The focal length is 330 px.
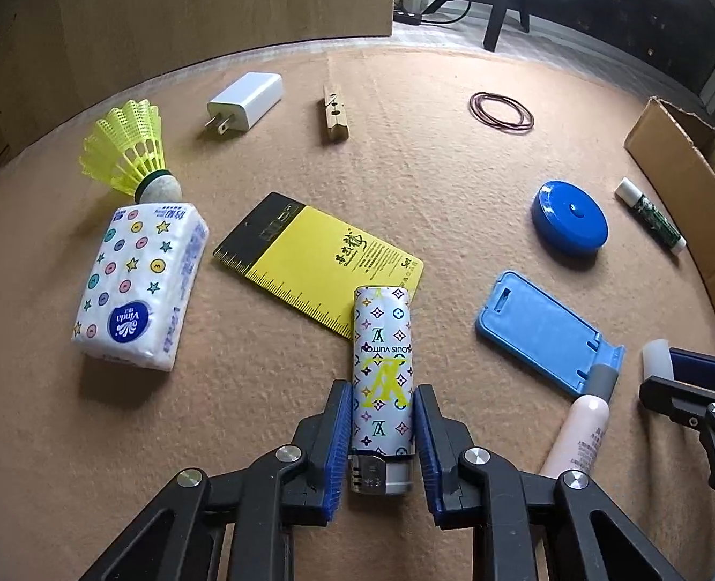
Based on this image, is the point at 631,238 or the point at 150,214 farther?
the point at 631,238

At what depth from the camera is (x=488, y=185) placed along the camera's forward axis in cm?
17.8

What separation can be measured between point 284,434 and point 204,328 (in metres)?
0.06

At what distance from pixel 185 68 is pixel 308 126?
0.735 feet

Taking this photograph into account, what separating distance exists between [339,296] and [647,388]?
16.2cm

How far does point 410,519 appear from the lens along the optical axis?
0.342 ft

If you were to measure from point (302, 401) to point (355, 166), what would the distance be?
0.13 m

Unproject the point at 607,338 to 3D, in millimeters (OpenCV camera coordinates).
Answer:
(131, 24, 135)

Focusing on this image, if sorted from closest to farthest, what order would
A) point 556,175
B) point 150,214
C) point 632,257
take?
point 150,214 → point 632,257 → point 556,175

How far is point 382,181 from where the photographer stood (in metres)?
0.18

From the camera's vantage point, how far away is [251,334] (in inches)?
5.43

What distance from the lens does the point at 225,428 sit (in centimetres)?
12.0

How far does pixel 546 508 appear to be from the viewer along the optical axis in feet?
0.18

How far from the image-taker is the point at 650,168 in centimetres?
19.0

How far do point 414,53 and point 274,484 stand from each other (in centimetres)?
34.5

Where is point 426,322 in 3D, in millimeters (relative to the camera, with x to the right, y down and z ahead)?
(30, 14, 140)

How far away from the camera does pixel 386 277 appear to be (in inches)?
5.85

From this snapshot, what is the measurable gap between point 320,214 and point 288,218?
0.02m

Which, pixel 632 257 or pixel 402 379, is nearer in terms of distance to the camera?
pixel 402 379

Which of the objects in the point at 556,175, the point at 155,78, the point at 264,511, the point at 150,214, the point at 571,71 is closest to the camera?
the point at 264,511

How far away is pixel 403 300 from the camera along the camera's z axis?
13.3 centimetres

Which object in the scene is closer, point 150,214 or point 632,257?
point 150,214

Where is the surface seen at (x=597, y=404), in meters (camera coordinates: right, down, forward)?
(0.099, 0.047, 0.104)
